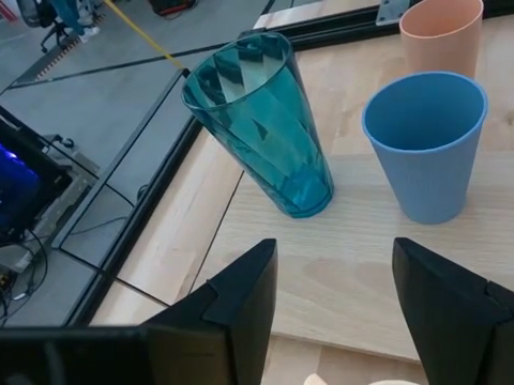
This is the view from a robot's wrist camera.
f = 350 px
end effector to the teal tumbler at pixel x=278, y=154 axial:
17.3cm.
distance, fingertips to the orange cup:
36.2cm.
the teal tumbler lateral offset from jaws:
3.1cm to the left.
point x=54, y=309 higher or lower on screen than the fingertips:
Lower.
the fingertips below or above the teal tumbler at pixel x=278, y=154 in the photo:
Below.
